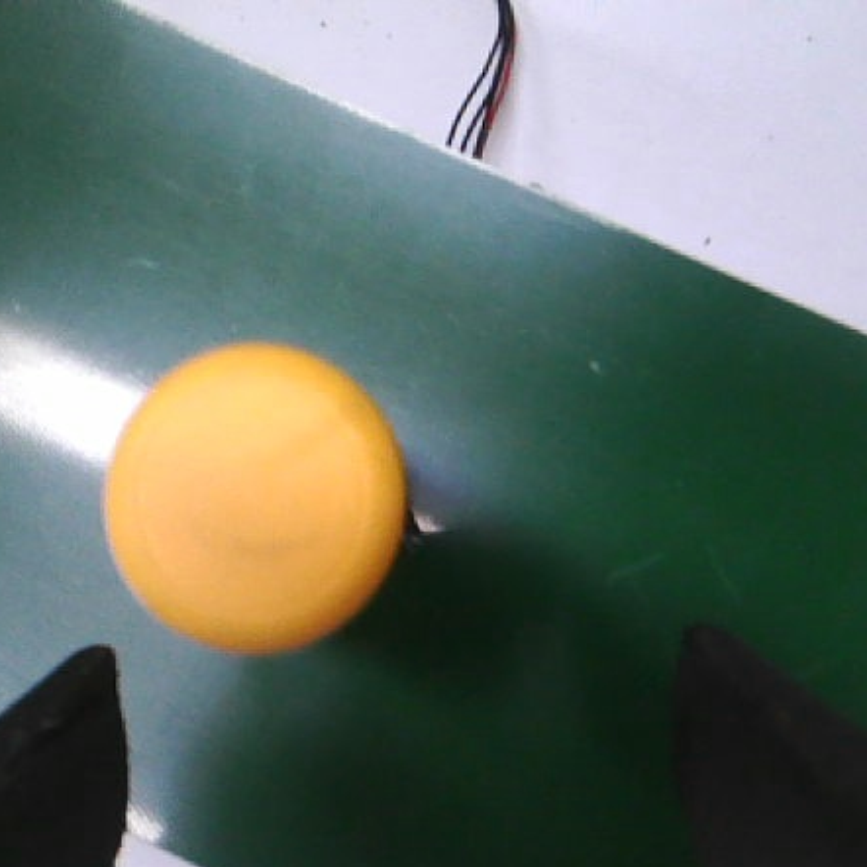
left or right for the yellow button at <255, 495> Left.
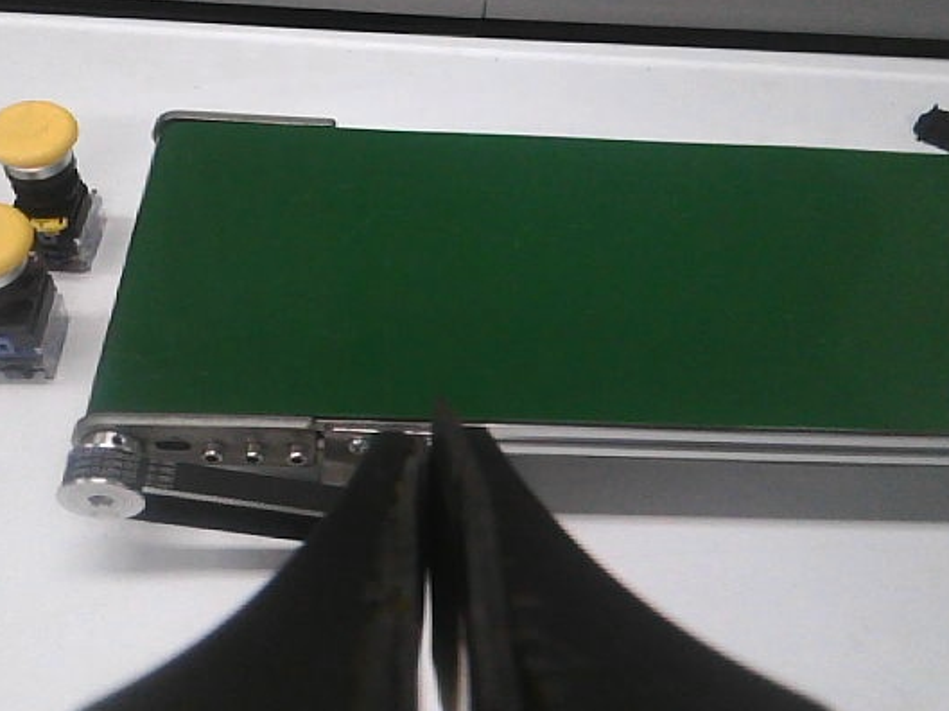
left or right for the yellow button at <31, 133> Left.
